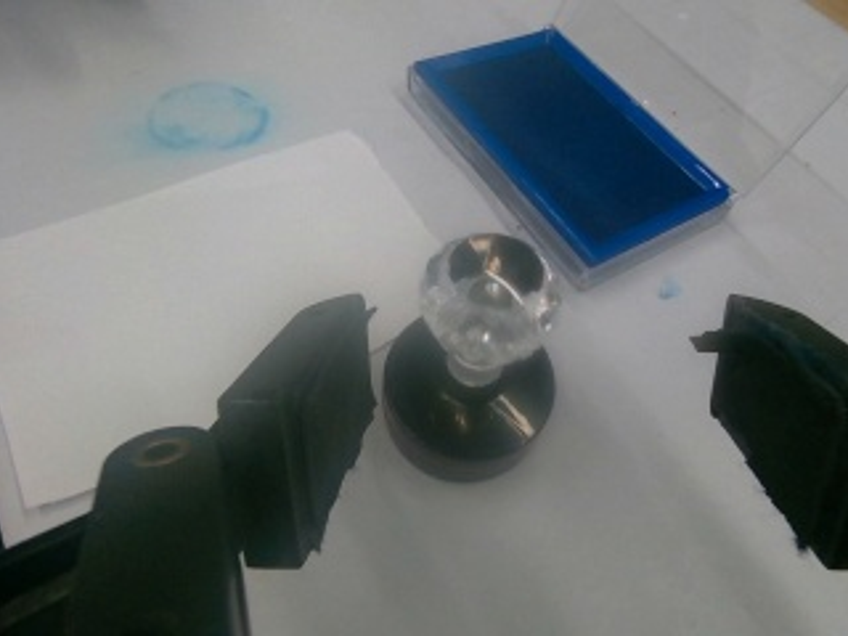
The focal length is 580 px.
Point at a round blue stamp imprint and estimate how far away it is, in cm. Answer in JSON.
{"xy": [208, 115], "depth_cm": 24.9}
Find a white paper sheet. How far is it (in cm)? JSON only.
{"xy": [133, 298], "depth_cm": 19.6}
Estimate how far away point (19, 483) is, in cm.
15.9
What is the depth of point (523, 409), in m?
0.172
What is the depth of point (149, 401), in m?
0.178
